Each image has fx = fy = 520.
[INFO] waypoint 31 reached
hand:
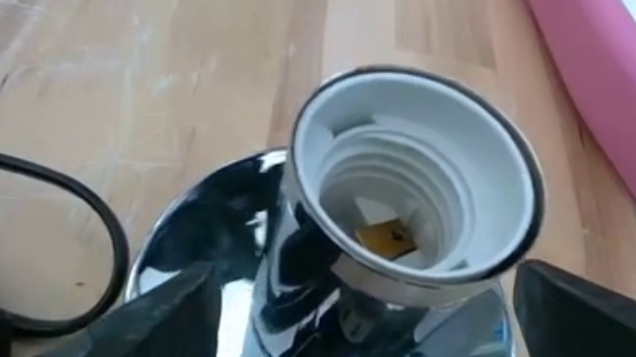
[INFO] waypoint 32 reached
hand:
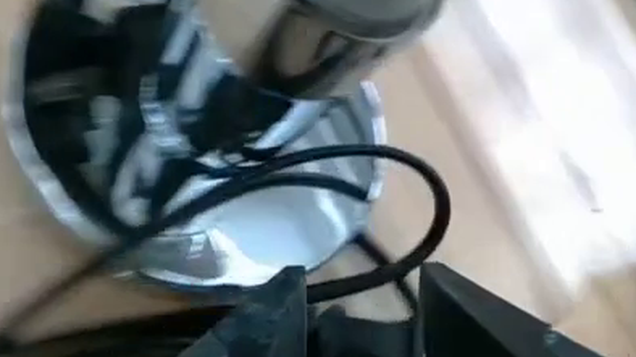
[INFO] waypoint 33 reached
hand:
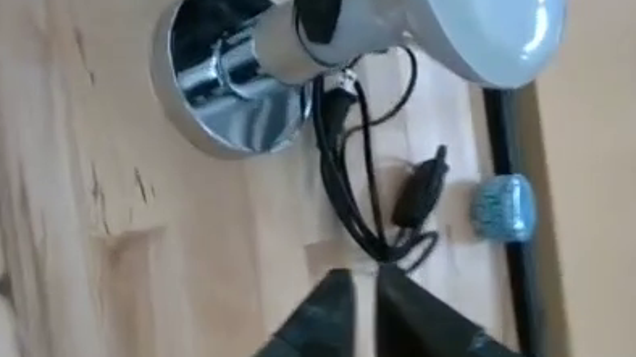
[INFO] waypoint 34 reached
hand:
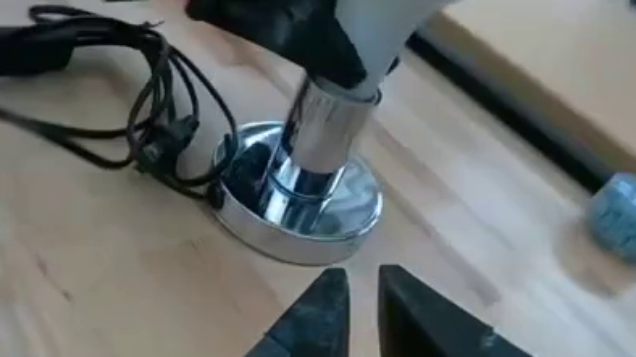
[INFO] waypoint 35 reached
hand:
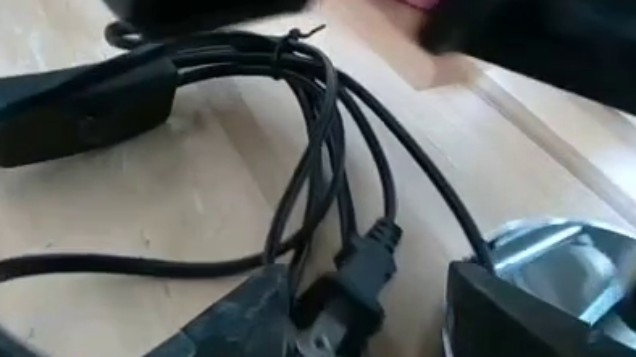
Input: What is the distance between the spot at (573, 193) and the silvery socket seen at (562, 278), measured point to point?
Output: ~4.9cm
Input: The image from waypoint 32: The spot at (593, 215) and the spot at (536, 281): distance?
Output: ~4.7cm
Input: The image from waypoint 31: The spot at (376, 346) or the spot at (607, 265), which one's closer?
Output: The spot at (376, 346)
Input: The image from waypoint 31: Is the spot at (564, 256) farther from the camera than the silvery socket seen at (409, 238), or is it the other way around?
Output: The spot at (564, 256)
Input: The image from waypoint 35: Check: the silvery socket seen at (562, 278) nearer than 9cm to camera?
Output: No
